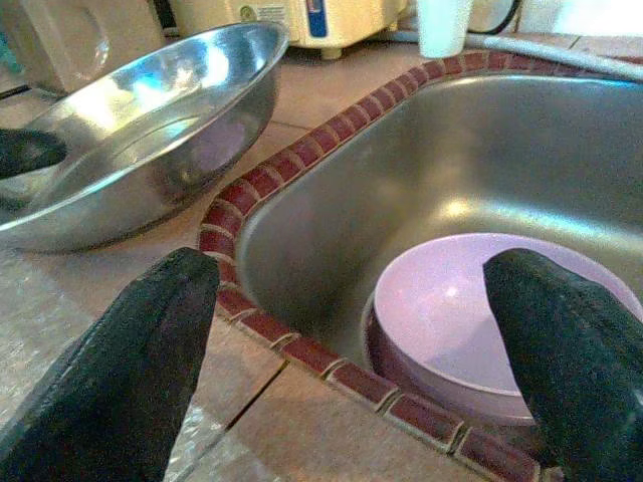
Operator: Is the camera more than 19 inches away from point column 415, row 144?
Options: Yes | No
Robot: No
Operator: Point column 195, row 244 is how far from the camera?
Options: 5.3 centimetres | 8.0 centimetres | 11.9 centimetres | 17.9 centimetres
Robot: 17.9 centimetres
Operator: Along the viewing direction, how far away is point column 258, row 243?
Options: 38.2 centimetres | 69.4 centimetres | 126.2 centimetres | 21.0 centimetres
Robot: 21.0 centimetres
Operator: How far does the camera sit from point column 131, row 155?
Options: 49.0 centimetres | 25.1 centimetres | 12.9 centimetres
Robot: 25.1 centimetres
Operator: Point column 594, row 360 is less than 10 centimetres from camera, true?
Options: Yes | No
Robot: Yes
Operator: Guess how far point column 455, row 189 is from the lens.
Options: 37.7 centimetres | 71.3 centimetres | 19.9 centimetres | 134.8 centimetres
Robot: 37.7 centimetres
